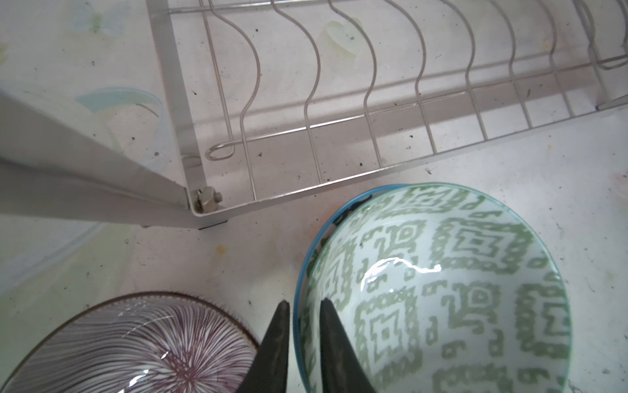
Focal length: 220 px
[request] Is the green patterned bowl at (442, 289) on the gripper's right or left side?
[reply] right
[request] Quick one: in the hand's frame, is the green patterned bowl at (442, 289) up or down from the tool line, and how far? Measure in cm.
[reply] down: 2.5
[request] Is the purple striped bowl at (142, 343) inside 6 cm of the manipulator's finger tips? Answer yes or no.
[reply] no
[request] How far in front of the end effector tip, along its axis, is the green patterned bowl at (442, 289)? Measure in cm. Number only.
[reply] 3.3
